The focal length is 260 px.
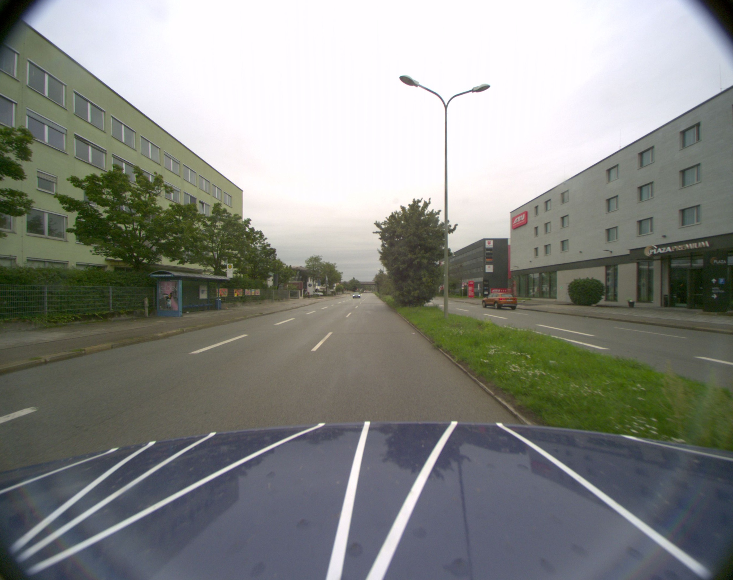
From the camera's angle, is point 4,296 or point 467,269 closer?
point 4,296

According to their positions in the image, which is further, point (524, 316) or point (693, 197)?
point (693, 197)

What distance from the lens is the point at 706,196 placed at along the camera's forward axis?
19.0 meters

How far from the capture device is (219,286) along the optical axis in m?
21.0

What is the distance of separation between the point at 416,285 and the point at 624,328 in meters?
10.9

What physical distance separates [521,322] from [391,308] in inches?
430

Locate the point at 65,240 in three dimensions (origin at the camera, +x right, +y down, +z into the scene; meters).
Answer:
(-22.48, -3.88, 19.14)

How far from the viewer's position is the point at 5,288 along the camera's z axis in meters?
9.28

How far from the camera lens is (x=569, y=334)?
33.0 feet

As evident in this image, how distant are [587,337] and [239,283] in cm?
2594

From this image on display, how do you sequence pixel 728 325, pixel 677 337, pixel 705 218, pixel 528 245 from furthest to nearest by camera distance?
pixel 528 245
pixel 705 218
pixel 728 325
pixel 677 337

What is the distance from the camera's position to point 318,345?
8.06 meters

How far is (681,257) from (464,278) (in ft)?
126

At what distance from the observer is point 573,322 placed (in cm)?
1441

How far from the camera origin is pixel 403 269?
18043 mm

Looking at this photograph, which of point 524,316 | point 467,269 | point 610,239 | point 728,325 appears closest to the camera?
point 728,325

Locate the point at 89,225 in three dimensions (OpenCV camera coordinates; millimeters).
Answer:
(-15102, -3669, 13973)

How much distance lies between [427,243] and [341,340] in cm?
1240

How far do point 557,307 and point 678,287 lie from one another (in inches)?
440

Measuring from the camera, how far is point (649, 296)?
2309cm

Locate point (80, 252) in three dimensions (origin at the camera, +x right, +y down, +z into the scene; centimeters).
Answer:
(-2235, -314, 2000)

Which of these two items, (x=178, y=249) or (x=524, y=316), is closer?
(x=178, y=249)

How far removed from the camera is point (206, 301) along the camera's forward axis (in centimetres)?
1950
